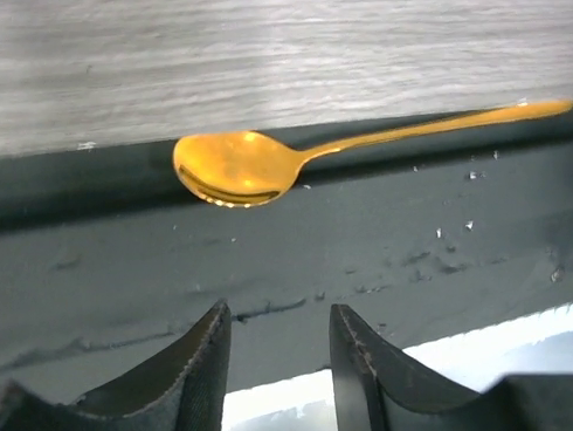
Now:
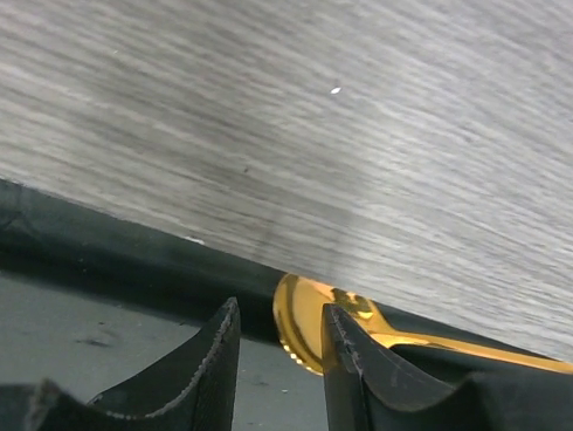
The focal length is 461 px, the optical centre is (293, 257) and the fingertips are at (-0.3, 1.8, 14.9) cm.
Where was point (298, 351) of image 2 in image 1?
[217, 196]
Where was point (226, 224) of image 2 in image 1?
[102, 119]
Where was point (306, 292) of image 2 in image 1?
[196, 147]
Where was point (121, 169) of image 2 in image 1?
out of view
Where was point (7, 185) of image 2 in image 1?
out of view
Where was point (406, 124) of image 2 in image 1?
out of view
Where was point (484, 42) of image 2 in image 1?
out of view
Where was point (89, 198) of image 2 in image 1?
out of view
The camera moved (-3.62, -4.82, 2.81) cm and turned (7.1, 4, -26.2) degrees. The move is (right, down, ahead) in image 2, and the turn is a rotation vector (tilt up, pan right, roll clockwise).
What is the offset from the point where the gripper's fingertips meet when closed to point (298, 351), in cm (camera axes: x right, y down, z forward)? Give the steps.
Match in image 1: (217, 196)
Lens distortion: small
Without the rotation = (217, 196) rotated by (-7.1, -4, 26.2) degrees = (208, 217)
Disparity in y = 217 - 351 = -134 px
Pixels from centre = 217 - 257 = -40 px
Depth = (focal length * move down - pixels from centre * move ahead) / disparity = (461 * (-4.82) - (-40) * 2.81) / (-134) = (-2222.02 - (-112.4)) / (-134) = -2109.62 / (-134) = 15.7 cm
Right of the camera = (x - centre x) * depth / focal length = (298 - 293) * 15.7 / 461 = 0.2 cm
Down from the camera = (y - centre y) * depth / focal length = (351 - 257) * 15.7 / 461 = 3.2 cm
From the fingertips = (right, down, depth) - fingertips = (0.2, 3.2, 15.7) - (-0.3, 1.8, 14.9) = (0.5, 1.4, 0.8) cm
Between the fingers? maybe
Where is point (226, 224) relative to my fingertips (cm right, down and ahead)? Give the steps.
Match in image 1: (102, 119)
Lens distortion: small
Without the rotation = (102, 119) rotated by (-7.1, -4, 26.2) degrees = (141, 99)
Disparity in y = 99 - 224 = -125 px
Pixels from centre = 99 - 257 = -158 px
Depth = (focal length * move down - pixels from centre * move ahead) / disparity = (461 * (-4.82) - (-158) * 2.81) / (-125) = (-2222.02 - (-443.98)) / (-125) = -1778.04 / (-125) = 14.2 cm
Right of the camera = (x - centre x) * depth / focal length = (226 - 293) * 14.2 / 461 = -2.1 cm
Down from the camera = (y - centre y) * depth / focal length = (224 - 257) * 14.2 / 461 = -1.0 cm
From the fingertips = (right, down, depth) - fingertips = (-2.1, -1.0, 14.2) - (-0.3, 1.8, 14.9) = (-1.8, -2.8, -0.7) cm
Between the fingers? no
